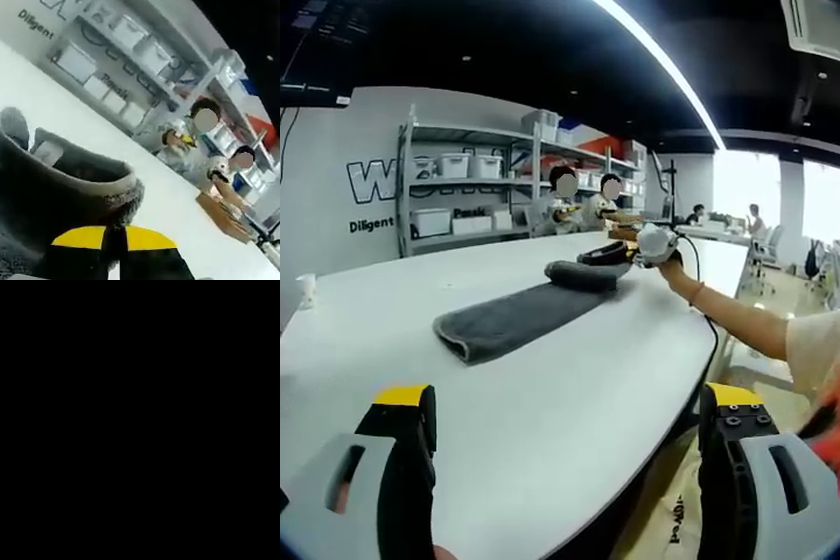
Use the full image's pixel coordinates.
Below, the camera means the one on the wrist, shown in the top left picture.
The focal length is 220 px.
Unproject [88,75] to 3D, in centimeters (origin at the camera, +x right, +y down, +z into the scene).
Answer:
(-51.5, -66.0, 211.4)

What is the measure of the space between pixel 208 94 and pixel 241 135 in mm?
1140

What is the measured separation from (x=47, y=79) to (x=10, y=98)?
1.638ft

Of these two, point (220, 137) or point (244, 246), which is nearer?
point (244, 246)

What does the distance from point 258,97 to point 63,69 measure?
3.45 meters

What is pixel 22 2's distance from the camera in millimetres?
1826

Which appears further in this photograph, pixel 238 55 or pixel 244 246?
pixel 238 55

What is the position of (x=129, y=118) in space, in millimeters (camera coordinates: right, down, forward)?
(-115, -244, 2472)

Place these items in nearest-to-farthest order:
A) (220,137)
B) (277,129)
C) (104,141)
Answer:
1. (104,141)
2. (220,137)
3. (277,129)

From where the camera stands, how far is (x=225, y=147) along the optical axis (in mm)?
2907

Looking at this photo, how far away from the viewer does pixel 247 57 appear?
295.6cm

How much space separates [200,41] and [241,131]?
5.448ft

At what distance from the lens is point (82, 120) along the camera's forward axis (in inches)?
25.82

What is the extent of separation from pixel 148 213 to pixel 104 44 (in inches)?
93.24

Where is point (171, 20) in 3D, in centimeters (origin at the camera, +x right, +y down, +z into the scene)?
(35.9, -119.1, 196.6)

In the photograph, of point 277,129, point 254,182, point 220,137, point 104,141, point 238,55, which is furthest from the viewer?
point 277,129

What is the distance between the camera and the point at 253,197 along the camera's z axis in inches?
151.78

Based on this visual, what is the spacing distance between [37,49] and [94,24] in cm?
85.7

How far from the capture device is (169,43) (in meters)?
2.57

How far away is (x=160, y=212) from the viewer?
18.41 inches

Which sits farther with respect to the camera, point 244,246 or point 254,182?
point 254,182

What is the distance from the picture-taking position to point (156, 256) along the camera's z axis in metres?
0.08

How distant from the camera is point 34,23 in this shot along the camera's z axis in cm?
199.5
